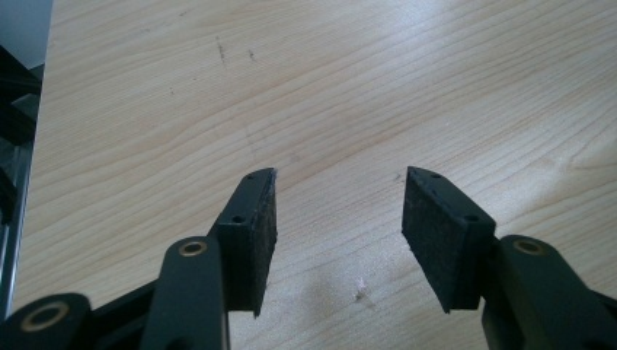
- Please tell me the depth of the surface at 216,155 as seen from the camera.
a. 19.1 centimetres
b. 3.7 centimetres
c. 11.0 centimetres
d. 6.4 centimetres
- a. 19.1 centimetres
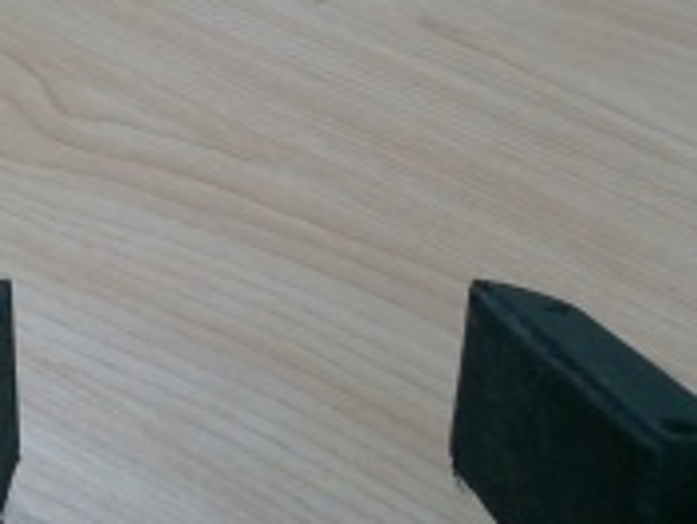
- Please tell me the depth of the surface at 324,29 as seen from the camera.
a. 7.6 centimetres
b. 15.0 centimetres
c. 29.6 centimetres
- c. 29.6 centimetres
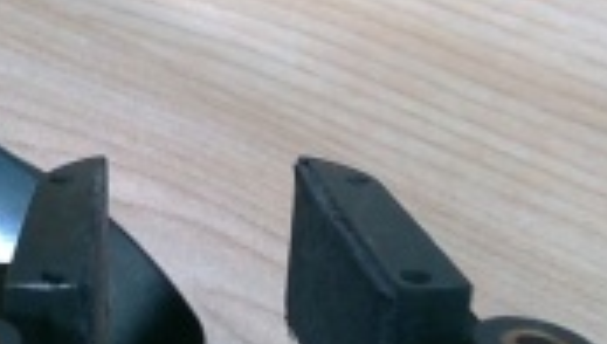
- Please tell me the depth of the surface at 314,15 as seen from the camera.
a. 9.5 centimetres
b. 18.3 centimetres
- b. 18.3 centimetres
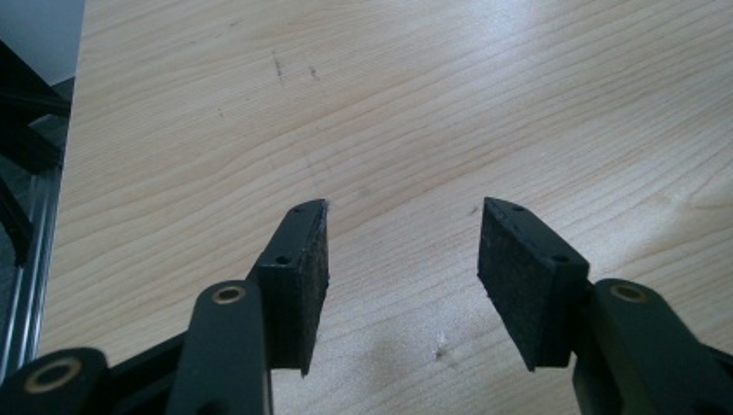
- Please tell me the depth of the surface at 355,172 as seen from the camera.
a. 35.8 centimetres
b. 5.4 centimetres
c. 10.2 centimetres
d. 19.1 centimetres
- d. 19.1 centimetres
